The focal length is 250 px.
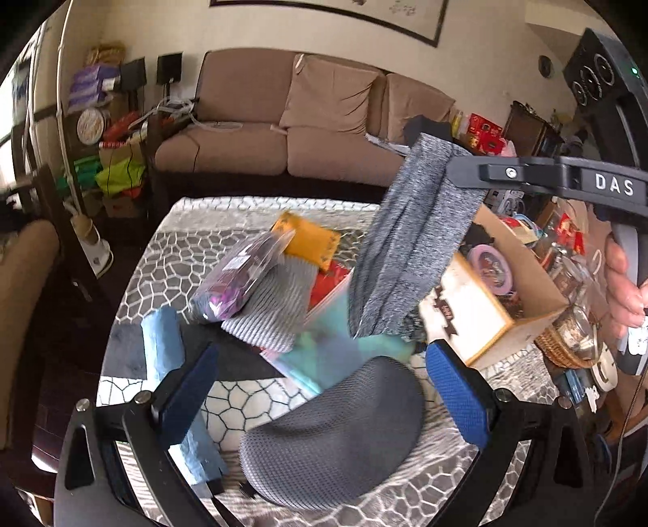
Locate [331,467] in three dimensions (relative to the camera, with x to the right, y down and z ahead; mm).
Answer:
(6, 150, 147)

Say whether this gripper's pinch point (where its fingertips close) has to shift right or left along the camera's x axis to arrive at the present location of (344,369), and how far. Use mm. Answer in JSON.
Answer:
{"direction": "right", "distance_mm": 28}

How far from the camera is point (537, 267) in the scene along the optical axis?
14.64 inches

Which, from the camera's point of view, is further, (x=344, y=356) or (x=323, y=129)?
(x=323, y=129)

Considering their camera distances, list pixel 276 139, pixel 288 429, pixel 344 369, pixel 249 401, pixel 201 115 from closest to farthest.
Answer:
1. pixel 288 429
2. pixel 249 401
3. pixel 344 369
4. pixel 276 139
5. pixel 201 115

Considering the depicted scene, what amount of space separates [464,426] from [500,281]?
1.345 ft

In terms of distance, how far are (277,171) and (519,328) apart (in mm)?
1027

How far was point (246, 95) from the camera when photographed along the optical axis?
3.814 feet

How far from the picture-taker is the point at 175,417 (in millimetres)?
66

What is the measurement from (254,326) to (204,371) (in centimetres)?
20.2

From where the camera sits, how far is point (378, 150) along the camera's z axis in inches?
43.70

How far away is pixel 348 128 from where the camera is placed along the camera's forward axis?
1.33 meters

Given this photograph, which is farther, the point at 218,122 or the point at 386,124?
the point at 386,124

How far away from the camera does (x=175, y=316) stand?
28.7 centimetres

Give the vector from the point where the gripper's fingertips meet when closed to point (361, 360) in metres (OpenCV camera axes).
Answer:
(0.051, 0.086, 0.190)

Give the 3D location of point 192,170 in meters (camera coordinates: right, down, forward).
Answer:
(-0.561, -0.430, 0.907)

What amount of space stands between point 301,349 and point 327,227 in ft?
1.04

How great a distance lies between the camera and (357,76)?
1.19 meters

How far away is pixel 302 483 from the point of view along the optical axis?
136 mm

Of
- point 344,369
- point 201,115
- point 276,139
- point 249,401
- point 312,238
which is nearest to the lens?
point 249,401

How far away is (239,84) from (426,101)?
123.4 cm

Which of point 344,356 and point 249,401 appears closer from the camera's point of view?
point 249,401

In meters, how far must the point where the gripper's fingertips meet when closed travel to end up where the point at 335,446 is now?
0.11

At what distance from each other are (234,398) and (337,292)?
0.729 feet

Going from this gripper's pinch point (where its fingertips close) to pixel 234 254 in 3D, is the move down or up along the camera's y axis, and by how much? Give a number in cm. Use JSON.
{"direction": "up", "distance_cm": 5.7}

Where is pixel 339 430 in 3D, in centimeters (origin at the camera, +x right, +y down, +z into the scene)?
(1.2, 12.7, 16.9)

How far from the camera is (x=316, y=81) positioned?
3.801 ft
